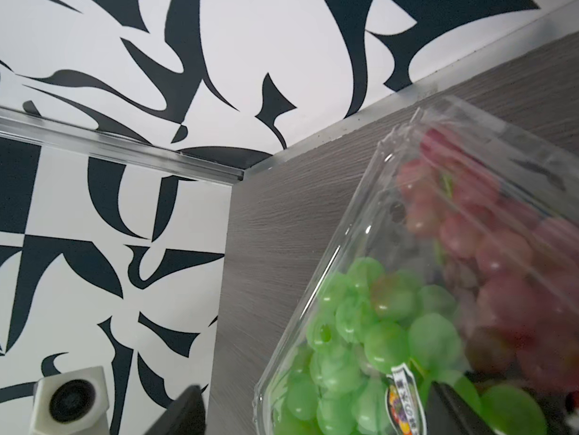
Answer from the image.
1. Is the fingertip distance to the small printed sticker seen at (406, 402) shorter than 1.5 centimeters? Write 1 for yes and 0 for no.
0
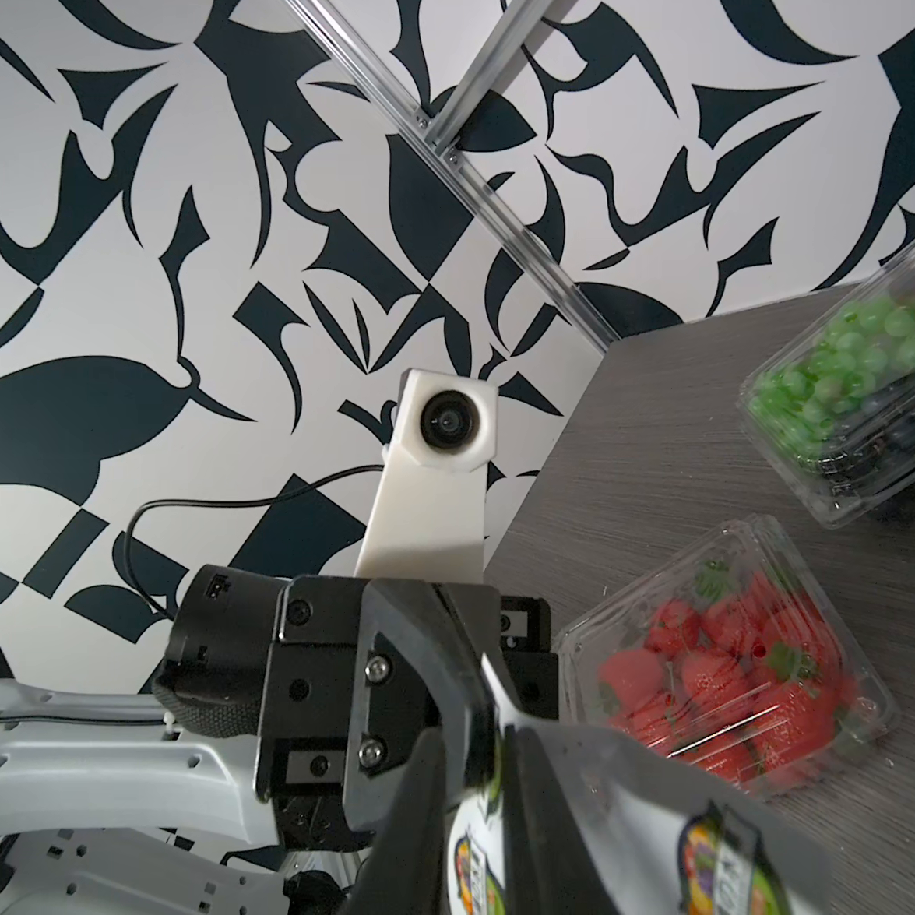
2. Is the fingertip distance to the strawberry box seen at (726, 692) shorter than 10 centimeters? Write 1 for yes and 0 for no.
0
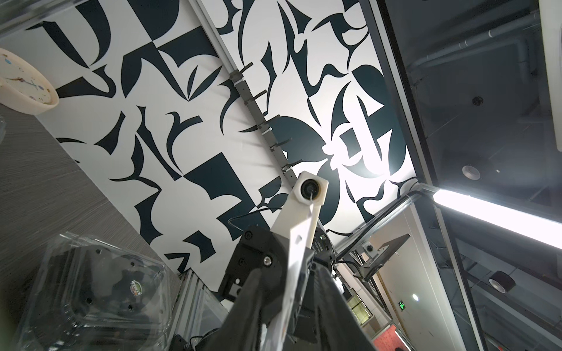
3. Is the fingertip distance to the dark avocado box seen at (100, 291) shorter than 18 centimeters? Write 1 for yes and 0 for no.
0
